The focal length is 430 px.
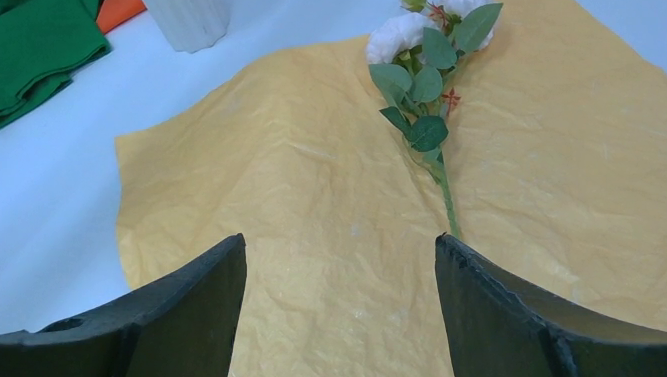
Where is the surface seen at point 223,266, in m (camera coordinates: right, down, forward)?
(-0.030, 0.021, 0.119)

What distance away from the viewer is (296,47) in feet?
1.55

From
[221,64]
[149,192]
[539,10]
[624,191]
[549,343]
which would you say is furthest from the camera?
[221,64]

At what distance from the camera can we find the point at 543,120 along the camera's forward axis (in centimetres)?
38.6

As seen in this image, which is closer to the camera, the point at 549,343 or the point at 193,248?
the point at 549,343

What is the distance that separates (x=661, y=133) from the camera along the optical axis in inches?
14.05

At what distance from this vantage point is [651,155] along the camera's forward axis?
1.138 ft

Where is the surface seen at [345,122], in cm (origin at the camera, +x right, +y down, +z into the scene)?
(1.2, -6.5, 42.5)

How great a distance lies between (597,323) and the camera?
0.07m

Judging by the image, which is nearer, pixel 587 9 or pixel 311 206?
pixel 311 206

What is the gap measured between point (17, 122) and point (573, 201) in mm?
610

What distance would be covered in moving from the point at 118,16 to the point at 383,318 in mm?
541

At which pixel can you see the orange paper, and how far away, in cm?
(582, 183), 34.4 cm

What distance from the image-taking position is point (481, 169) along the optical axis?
371mm

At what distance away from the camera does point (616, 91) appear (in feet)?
1.27

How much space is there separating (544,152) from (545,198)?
4.7cm

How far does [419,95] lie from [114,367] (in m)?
0.36

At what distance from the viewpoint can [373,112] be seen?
0.43 metres
